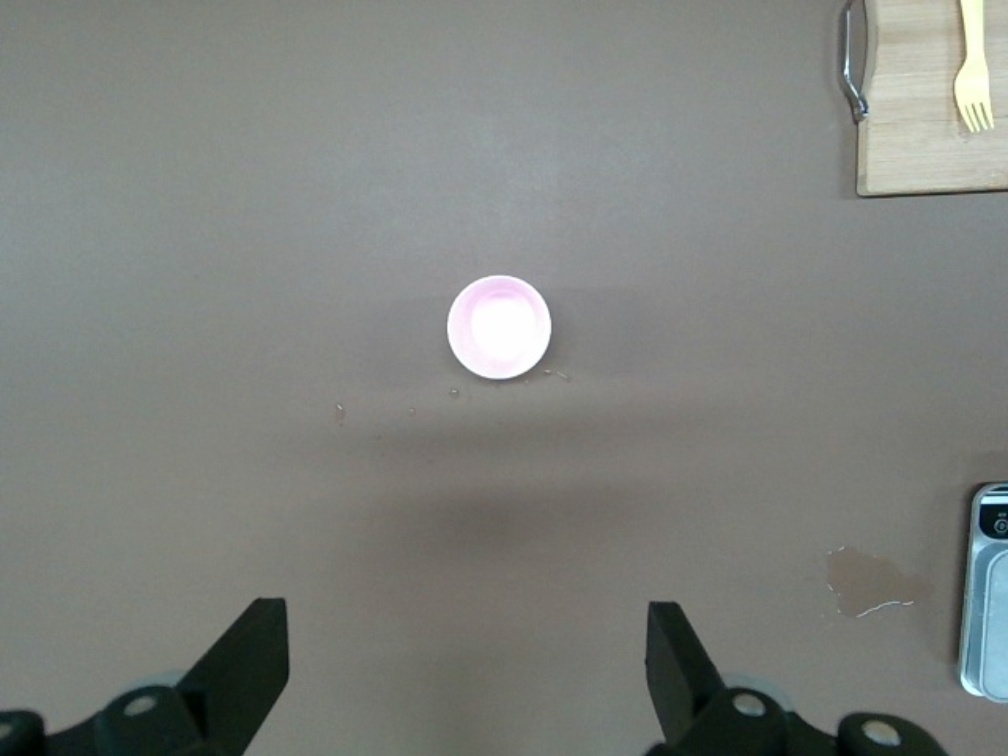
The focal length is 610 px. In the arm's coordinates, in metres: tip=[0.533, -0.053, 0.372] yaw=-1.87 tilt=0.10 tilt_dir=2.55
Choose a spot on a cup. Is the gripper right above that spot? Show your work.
Cup: at (500, 326)
Where the gripper would land: (509, 376)
Error right in the image ≈ -0.007 m
Error up in the image ≈ 0.045 m
Image right, in the arm's axes = (cos(yaw), sin(yaw)) = (cos(-1.87), sin(-1.87)) = (-0.295, -0.956)
Image up, in the arm's axes = (-sin(yaw), cos(yaw)) = (0.956, -0.295)
Move = error right × image right + error up × image up = -0.007 × (-0.295, -0.956) + 0.045 × (0.956, -0.295) = (0.045, -0.007) m
New position = tip + move = (0.533, -0.053) + (0.045, -0.007) = (0.578, -0.060) m
Distance to move = √(0.045² + (-0.007)²) = 0.046 m
Lined up (within 0.02 m)? 0.046 ≥ 0.02, so no
